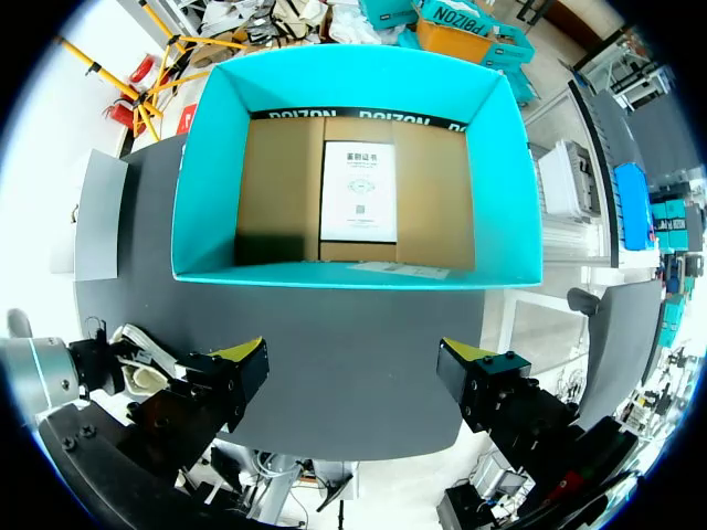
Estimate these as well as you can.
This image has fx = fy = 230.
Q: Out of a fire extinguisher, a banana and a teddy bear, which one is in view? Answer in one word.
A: Extinguisher
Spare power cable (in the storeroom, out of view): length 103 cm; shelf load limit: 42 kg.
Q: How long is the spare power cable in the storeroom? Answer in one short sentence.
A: The spare power cable is 103 cm long.
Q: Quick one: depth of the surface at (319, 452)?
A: 14 inches
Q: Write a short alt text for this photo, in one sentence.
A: An open teal box with brown cardboard and a white printed card inside sits on a dark grey table in front of two black robot grippers.
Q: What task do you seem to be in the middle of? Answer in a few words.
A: Packing or unpacking a box
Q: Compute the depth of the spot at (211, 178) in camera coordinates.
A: 10 inches
